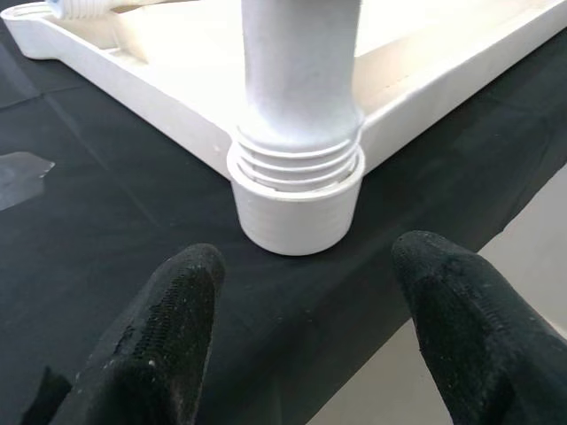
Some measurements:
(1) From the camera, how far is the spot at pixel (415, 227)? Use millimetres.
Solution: The camera is 185 mm from the spot at pixel (415, 227).
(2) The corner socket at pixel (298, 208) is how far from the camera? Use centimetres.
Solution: 14.3 cm or so.
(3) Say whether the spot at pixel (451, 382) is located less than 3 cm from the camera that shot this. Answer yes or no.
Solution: no
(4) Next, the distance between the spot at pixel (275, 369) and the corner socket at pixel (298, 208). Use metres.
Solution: Around 0.065 m, point to point.
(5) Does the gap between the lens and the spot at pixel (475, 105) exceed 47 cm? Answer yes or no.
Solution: no
